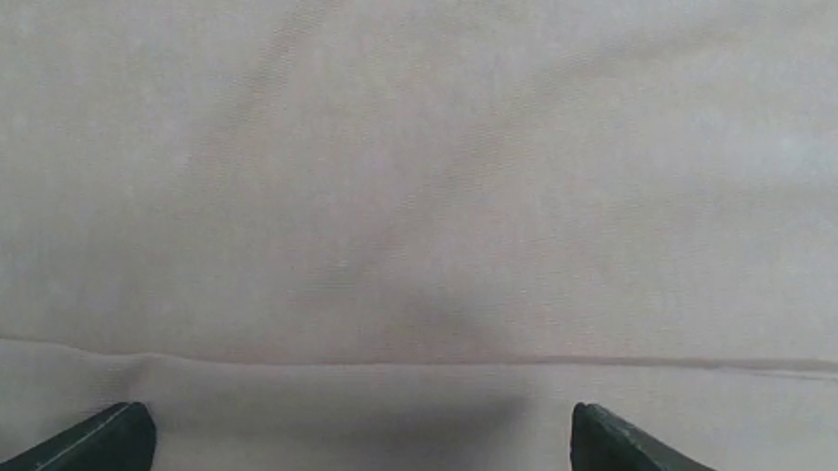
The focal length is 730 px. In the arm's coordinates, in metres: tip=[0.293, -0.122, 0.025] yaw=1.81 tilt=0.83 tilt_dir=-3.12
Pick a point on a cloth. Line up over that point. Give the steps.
Cloth: at (367, 161)
Spot straight below the gripper: (344, 408)
Offset right in the picture: about 0.005 m
Offset up in the picture: about 0.055 m
Picture right, in the arm's axes = (cos(yaw), sin(yaw)) = (cos(1.81), sin(1.81)) = (-0.237, 0.972)
Picture up, in the arm's axes = (-sin(yaw), cos(yaw)) = (-0.972, -0.237)
Move = offset right * picture right + offset up * picture up = 0.005 * (-0.237, 0.972) + 0.055 * (-0.972, -0.237) = (-0.055, -0.008) m
New position = tip + move = (0.293, -0.122) + (-0.055, -0.008) = (0.238, -0.130) m
Distance to move = sqrt((-0.055)^2 + (-0.008)^2) = 0.056 m
Already lined up (within 0.02 m)? 0.056 >= 0.02, so no
